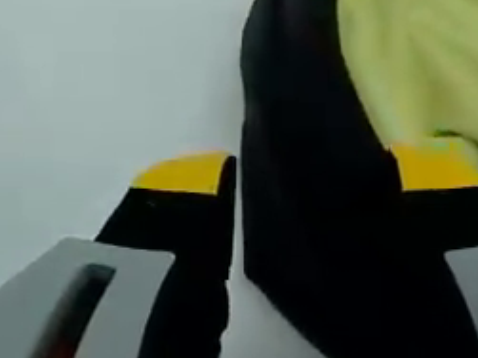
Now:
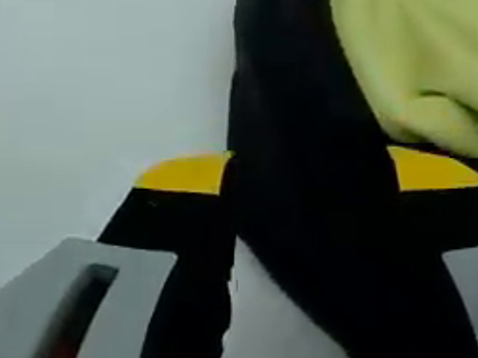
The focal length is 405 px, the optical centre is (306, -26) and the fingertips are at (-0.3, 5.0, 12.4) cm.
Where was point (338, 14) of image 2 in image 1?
[346, 48]
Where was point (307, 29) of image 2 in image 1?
[315, 66]
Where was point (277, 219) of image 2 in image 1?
[282, 252]
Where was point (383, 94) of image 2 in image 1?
[395, 132]
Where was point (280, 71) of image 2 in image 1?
[289, 108]
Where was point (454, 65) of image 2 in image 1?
[468, 101]
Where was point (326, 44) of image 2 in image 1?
[335, 80]
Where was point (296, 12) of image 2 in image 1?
[303, 48]
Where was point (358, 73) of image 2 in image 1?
[370, 111]
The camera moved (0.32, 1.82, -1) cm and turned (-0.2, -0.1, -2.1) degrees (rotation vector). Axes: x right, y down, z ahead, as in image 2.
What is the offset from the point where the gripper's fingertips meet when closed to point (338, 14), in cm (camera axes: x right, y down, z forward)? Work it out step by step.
Same point in image 1: (346, 48)
Lens distortion: small
With the camera's turn undone = (346, 48) rotated by (0.2, 0.1, 2.1) degrees = (344, 48)
Disparity in y = 48 - 14 = 34 px
Pixels from centre = 48 - (-26) = 74 px
Depth = (focal length × move down - pixels from centre × move ahead) / disparity = (405 × 1.82 - 74 × (-1)) / 34 = (737.1 - (-74)) / 34 = 811.1 / 34 = 23.9 cm
Right of the camera = (x - centre x) × depth / focal length = (338 - 306) × 23.9 / 405 = 1.9 cm
Down from the camera = (y - centre y) × depth / focal length = (14 - (-26)) × 23.9 / 405 = 2.4 cm
From the fingertips = (right, down, depth) - fingertips = (1.9, 2.4, 23.9) - (-0.3, 5.0, 12.4) = (2.2, -2.6, 11.5) cm
Would the fingertips close on that exact spot? no
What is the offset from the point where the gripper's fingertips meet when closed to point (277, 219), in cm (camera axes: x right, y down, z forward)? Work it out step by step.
Same point in image 1: (282, 252)
Lens distortion: too large to triangulate
Depth ≈ 13.3 cm
Right of the camera ≈ -1.1 cm
Down from the camera ≈ 9.3 cm
From the fingertips = (right, down, depth) - fingertips = (-1.1, 9.3, 13.3) - (-0.3, 5.0, 12.4) = (-0.8, 4.3, 0.9) cm
Would the fingertips close on that exact spot? no
